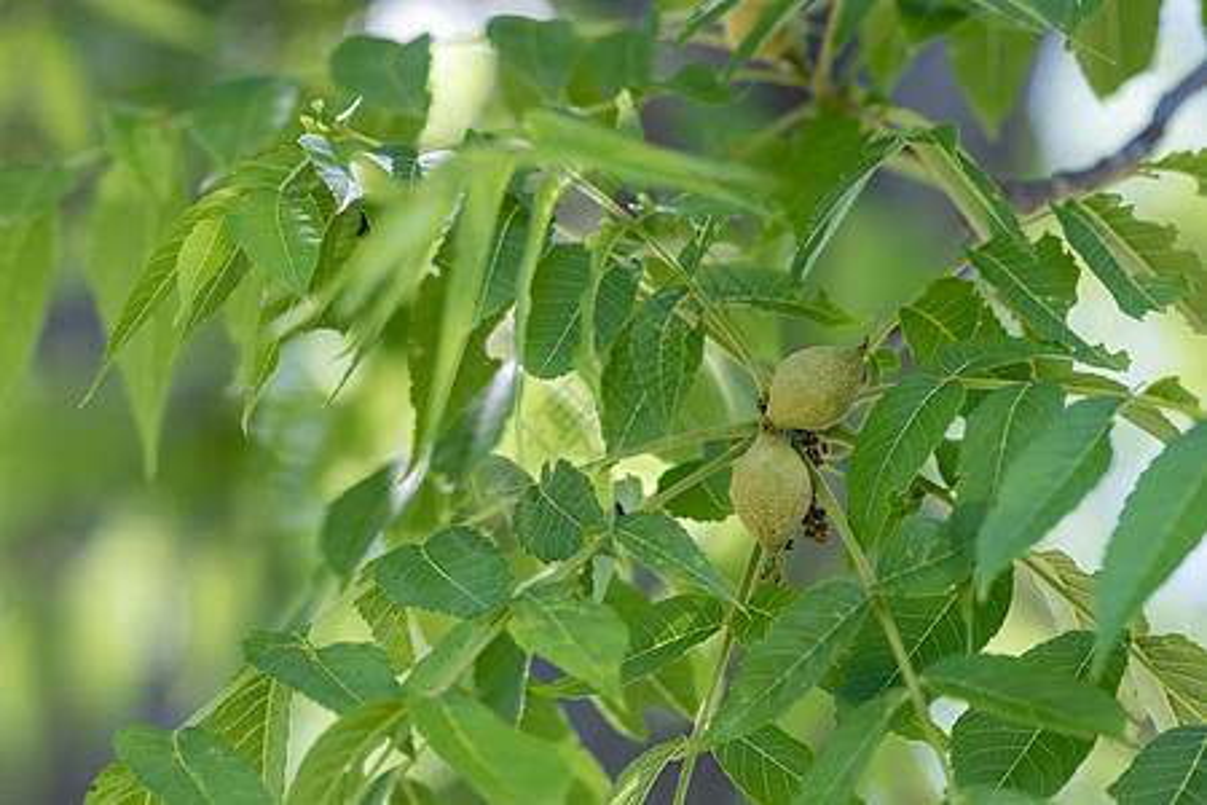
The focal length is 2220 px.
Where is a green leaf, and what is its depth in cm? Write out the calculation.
Pixel: (462, 283)
Edges: (414, 465), (492, 154)
Span in the image = sqrt((492 - 414)^2 + (465 - 154)^2) = 321 px
Actual span ≈ 7.5 cm
Depth = focal length * actual span / span in the image = 2220 * 7.5 / 321 = 51.9 cm
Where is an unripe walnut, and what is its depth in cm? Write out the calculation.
Pixel: (771, 489)
Edges: (768, 433), (773, 548)
Span in the image = sqrt((773 - 768)^2 + (548 - 433)^2) = 115 px
Actual span ≈ 3.5 cm
Depth = focal length * actual span / span in the image = 2220 * 3.5 / 115 = 67.6 cm
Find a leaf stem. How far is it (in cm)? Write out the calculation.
Pixel: (682, 277)
Edges: (578, 175), (768, 387)
Span in the image = sqrt((768 - 578)^2 + (387 - 175)^2) = 285 px
Actual span ≈ 9.2 cm
Depth = focal length * actual span / span in the image = 2220 * 9.2 / 285 = 71.7 cm
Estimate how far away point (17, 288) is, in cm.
87.3
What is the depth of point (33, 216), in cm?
86.4
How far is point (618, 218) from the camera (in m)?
0.68
